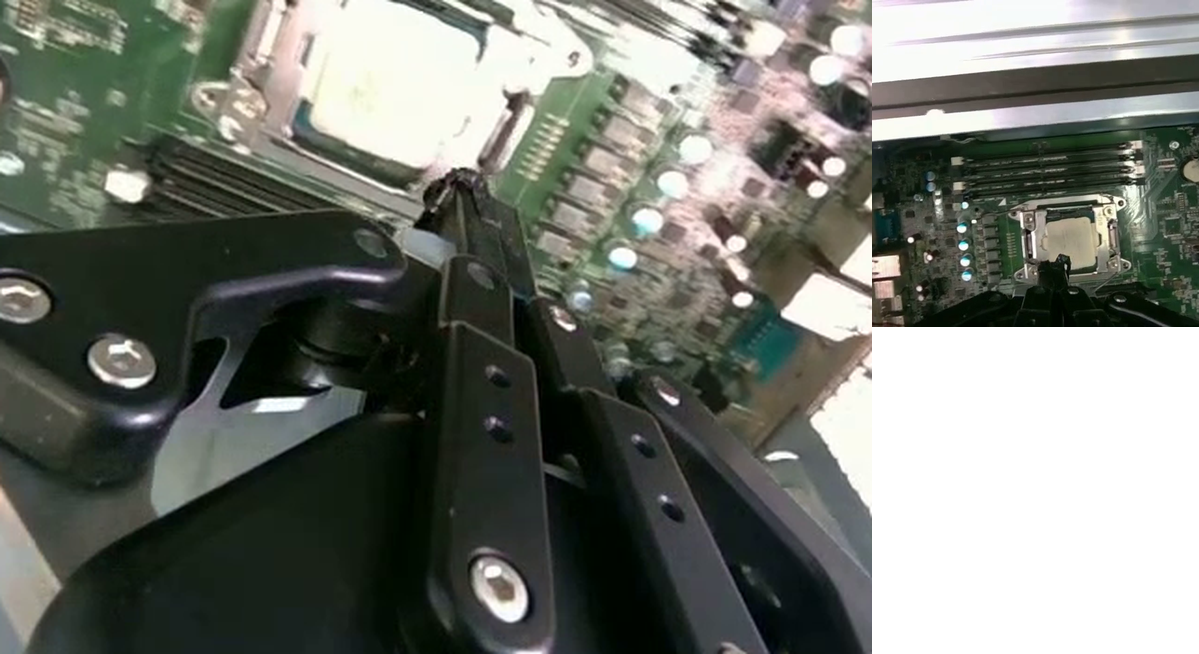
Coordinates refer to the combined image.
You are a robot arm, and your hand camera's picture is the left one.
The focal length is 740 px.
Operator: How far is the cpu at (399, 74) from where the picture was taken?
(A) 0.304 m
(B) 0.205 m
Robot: (B)
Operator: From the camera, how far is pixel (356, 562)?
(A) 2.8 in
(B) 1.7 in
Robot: (A)
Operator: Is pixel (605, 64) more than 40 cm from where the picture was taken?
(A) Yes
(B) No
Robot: (B)
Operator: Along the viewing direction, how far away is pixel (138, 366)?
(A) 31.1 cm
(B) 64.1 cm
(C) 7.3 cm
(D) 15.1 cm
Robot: (C)
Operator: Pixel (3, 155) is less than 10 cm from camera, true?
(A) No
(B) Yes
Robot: (A)
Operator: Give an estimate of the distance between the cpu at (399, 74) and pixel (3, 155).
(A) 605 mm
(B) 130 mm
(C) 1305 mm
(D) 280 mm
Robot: (B)
